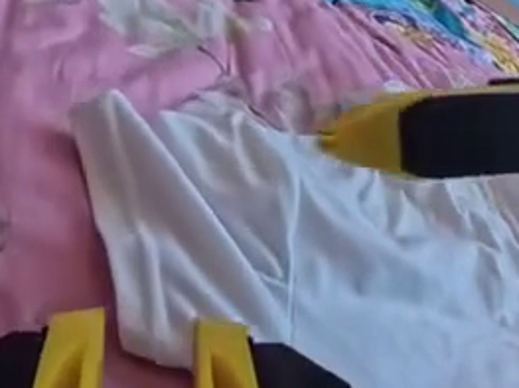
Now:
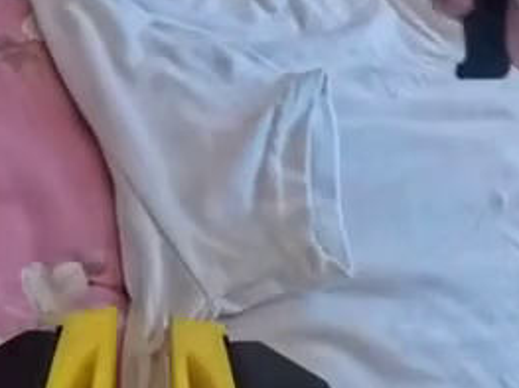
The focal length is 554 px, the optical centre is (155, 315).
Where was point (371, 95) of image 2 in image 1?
[482, 301]
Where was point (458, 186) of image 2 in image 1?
out of view
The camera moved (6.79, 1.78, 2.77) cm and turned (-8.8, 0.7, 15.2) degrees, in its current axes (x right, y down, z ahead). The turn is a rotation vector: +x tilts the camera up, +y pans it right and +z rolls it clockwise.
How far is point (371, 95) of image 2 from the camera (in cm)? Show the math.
Same point in image 1: (482, 301)
Lens distortion: too large to triangulate
Depth ≈ 29.9 cm
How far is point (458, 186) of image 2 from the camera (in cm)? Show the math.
Same point in image 1: out of view, so can't triangulate
Depth ≈ 27.1 cm
